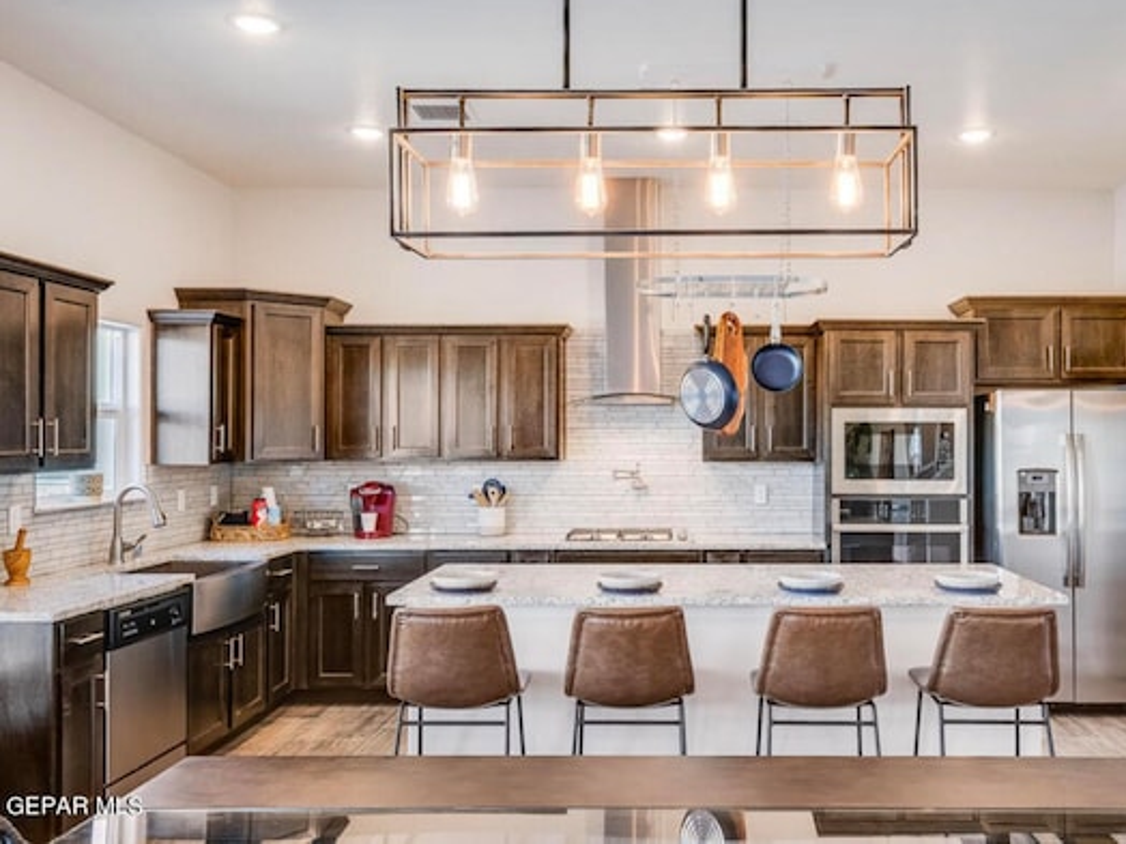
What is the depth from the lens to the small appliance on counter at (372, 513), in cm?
559.4
